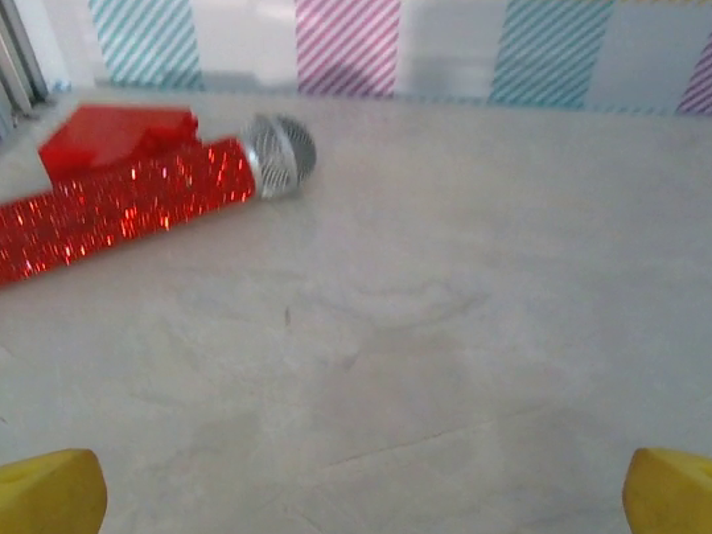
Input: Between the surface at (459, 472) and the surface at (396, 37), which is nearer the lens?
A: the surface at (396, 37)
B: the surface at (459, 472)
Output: B: the surface at (459, 472)
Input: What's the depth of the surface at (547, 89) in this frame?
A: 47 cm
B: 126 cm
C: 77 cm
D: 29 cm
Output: A: 47 cm
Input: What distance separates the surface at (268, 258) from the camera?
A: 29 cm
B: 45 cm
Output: A: 29 cm
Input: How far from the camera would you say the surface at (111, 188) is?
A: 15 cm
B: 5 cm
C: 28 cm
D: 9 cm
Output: C: 28 cm
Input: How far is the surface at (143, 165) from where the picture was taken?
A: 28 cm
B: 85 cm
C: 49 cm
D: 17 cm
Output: A: 28 cm
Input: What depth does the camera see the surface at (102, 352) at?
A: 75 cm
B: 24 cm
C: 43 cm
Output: B: 24 cm
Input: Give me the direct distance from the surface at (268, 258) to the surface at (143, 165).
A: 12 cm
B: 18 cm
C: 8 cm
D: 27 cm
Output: C: 8 cm
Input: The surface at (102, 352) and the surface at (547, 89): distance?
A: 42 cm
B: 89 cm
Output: A: 42 cm
